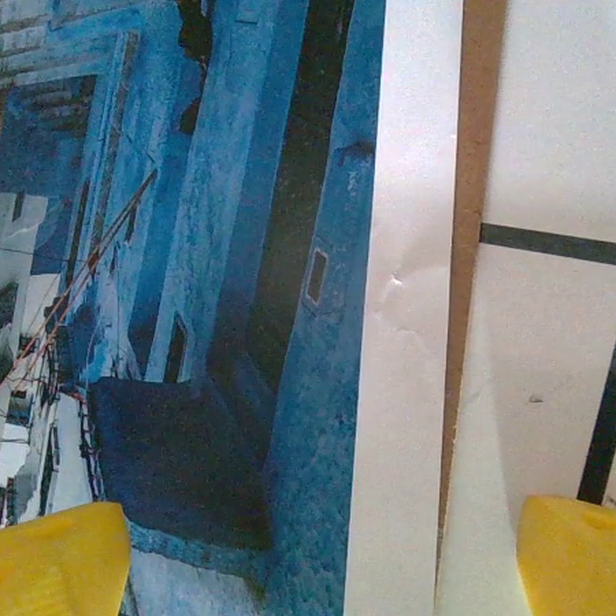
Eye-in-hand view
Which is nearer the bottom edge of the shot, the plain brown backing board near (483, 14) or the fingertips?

the fingertips

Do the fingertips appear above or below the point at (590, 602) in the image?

above

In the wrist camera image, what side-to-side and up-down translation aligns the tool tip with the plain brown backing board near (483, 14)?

3.4 cm to the right, 8.1 cm up

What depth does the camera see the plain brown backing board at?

11.0 cm

